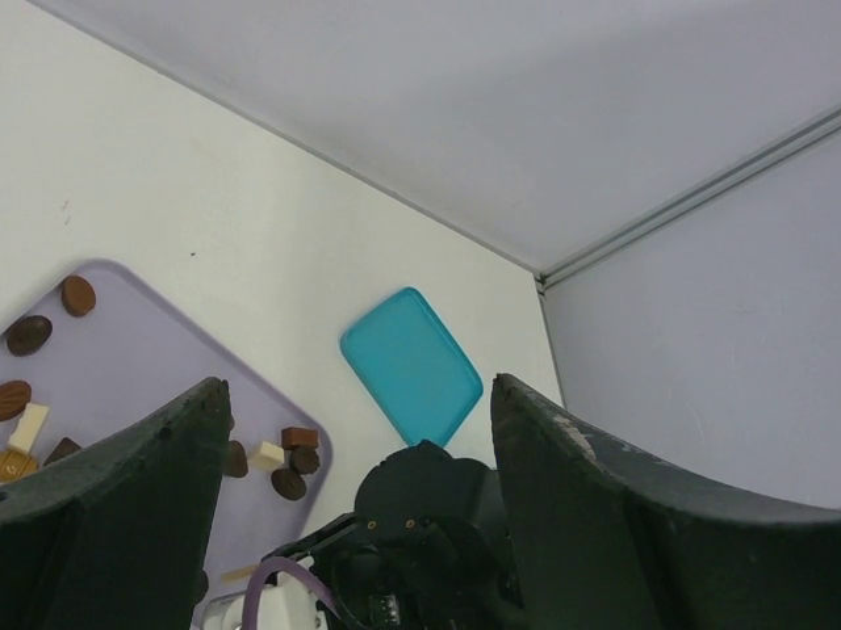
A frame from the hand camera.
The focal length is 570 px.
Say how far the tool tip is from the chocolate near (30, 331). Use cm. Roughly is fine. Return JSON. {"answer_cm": 39}
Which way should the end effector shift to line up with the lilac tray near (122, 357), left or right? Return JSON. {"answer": "left"}
